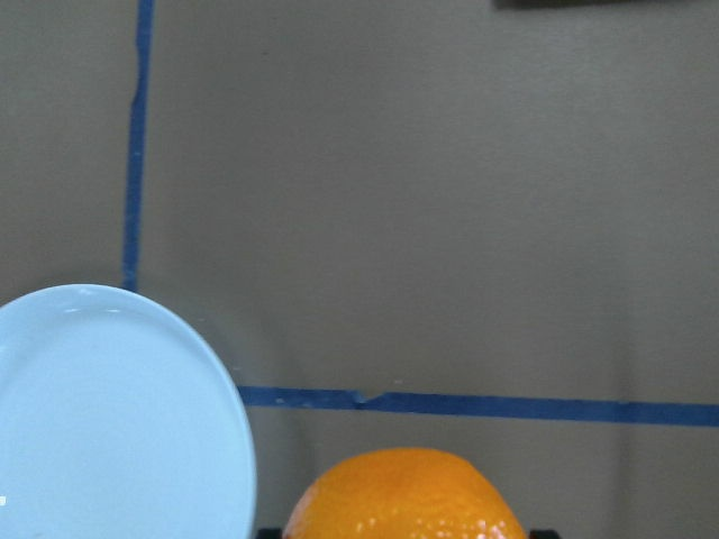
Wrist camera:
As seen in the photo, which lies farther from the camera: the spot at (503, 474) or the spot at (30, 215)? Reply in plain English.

Of the spot at (503, 474) and the spot at (30, 215), the one with the larger depth is the spot at (30, 215).

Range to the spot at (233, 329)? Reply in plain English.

The range from the camera to the spot at (233, 329) is 27.1 cm.

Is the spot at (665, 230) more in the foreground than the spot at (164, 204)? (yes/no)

yes

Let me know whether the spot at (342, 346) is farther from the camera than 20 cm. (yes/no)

yes

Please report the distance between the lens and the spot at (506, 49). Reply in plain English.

The picture puts the spot at (506, 49) at a depth of 26.8 cm.

